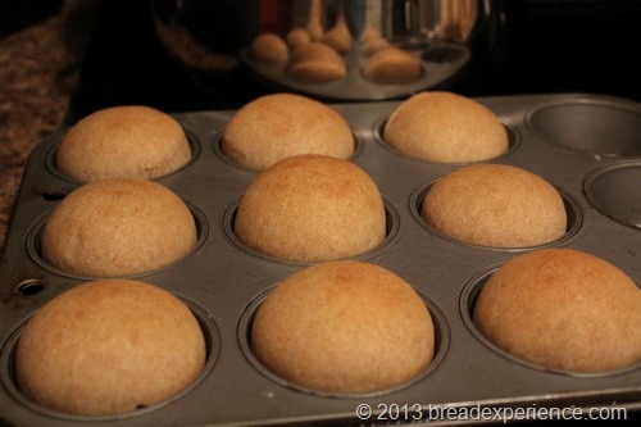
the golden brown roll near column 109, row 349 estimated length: 2.6 inches.
